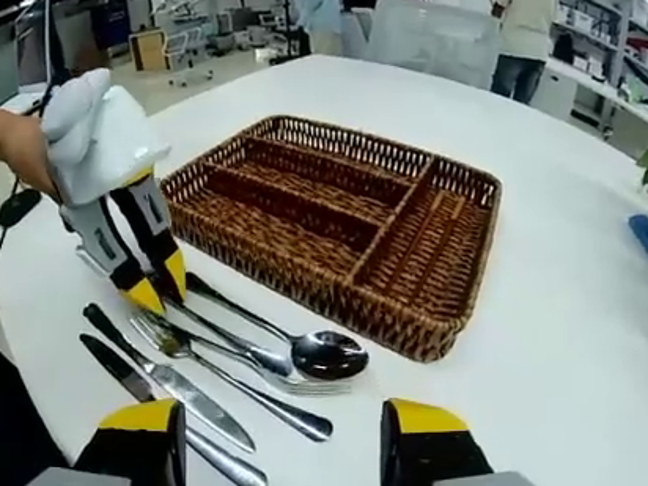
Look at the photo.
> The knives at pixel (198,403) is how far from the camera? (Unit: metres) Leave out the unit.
0.222
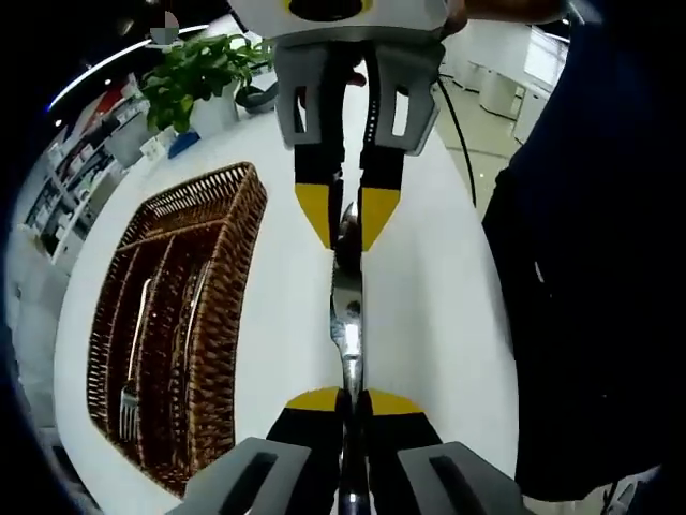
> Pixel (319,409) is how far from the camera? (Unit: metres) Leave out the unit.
0.076
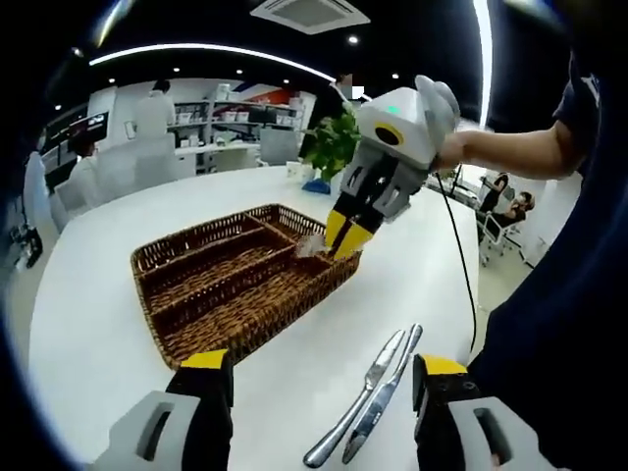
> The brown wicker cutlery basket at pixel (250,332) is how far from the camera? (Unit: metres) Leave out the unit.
0.194
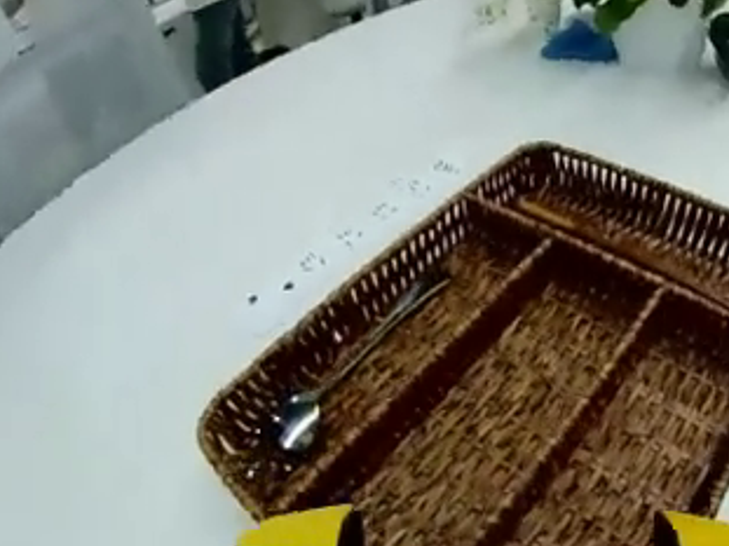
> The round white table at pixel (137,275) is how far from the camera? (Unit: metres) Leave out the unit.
0.493
